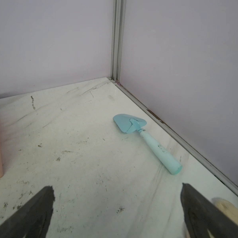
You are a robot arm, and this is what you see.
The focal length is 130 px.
How far must I translate sideways so my jaws align with the trowel near (154, 145)? In cm, please. Roughly is fine. Tell me briefly.
8 cm right to line up with the trowel near (154, 145).
What forward advance puts the fingertips level with the trowel near (154, 145)? In cm, please. Roughly is fine. Tell me briefly.
16 cm from the fingertips.
